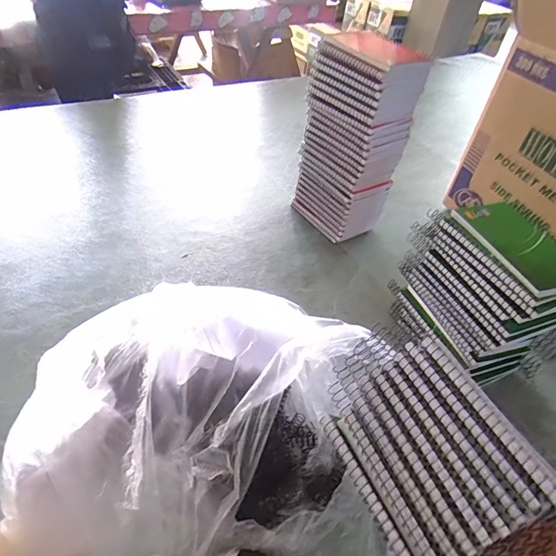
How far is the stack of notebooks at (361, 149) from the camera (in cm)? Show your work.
Opposite edges: (384, 38), (324, 235)
Real size ≈ 31.9 cm
Size in pixels = sqrt((384 - 324)^2 + (235 - 38)^2) = 206 px
Focal length ≈ 390 px
Distance from the camera = focal length * real size / size in pixels = 390 * 31.9 / 206 = 60.4 cm
